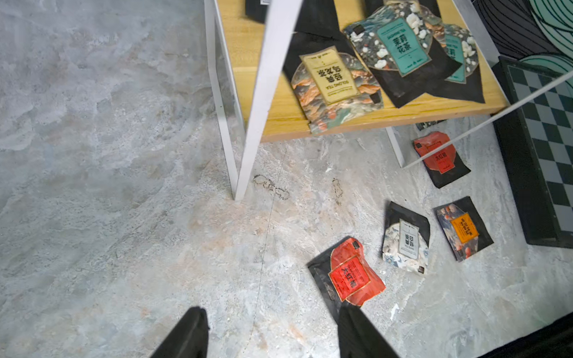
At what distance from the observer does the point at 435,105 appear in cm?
24.3

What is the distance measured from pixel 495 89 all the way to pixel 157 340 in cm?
44.6

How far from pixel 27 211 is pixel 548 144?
2.685ft

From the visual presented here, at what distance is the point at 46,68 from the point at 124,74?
0.09m

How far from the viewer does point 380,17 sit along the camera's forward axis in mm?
244

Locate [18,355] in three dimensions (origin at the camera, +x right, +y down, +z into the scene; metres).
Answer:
(-0.260, 0.160, 0.217)

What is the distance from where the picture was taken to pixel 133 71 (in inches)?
13.36

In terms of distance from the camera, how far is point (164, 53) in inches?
14.27

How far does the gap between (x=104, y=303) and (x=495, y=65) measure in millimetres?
777

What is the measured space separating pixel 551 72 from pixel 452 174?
38.9 centimetres

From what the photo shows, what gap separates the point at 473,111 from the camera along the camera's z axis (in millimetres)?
260

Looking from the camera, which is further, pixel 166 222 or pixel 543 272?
pixel 543 272

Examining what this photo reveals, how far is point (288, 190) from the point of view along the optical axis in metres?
0.35

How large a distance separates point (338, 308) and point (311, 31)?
0.30 m

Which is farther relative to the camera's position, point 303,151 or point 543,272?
point 543,272

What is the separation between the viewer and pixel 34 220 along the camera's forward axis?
253 millimetres

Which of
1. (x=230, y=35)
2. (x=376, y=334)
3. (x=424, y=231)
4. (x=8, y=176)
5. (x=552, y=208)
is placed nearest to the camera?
(x=376, y=334)

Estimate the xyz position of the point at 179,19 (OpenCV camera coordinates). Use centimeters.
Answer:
(-17.7, -24.6, 38.9)

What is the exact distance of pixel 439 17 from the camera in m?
0.26

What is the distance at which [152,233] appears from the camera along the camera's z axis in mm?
282

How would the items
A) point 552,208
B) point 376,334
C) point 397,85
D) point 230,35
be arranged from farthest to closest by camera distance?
point 552,208 > point 397,85 > point 230,35 > point 376,334

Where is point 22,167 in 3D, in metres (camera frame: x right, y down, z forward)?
(-0.310, -0.012, 0.266)

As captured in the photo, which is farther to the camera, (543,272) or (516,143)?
(516,143)
